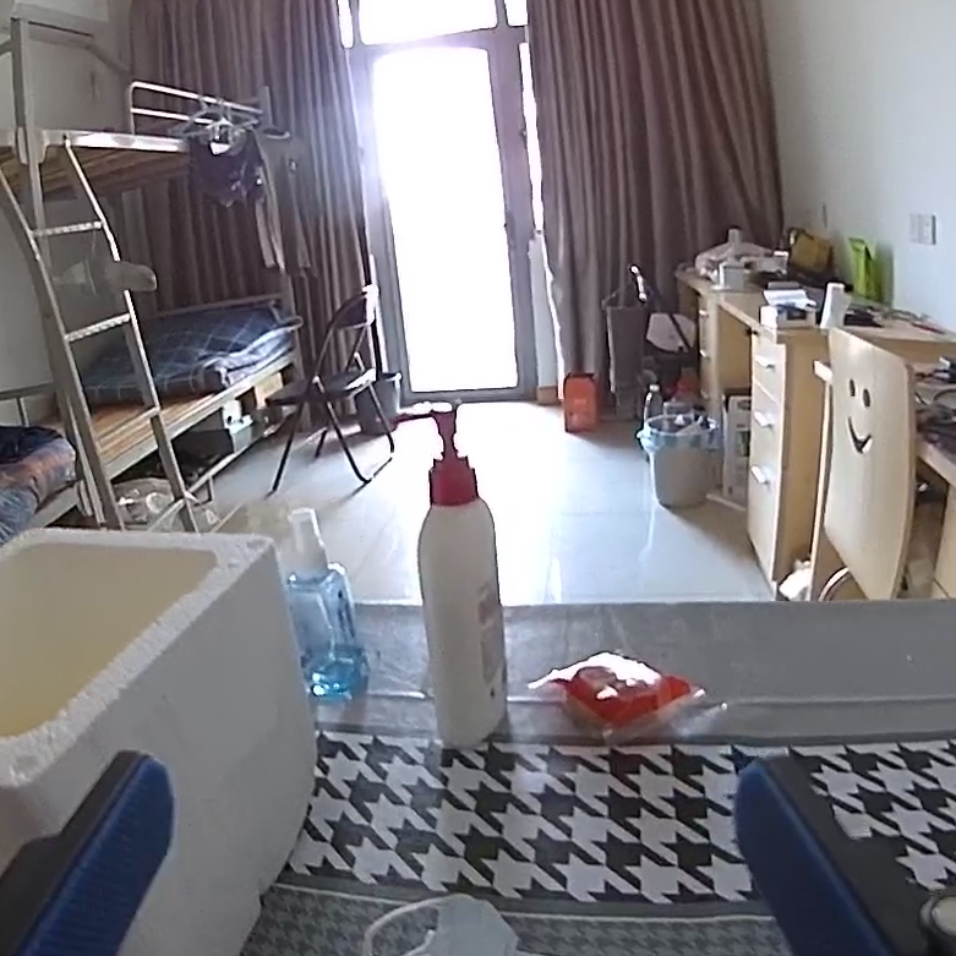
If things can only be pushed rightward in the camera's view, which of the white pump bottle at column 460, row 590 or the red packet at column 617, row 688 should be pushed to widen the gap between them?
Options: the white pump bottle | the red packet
the red packet

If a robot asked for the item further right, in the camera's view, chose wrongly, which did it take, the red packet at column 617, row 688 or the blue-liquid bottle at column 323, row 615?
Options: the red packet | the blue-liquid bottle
the blue-liquid bottle

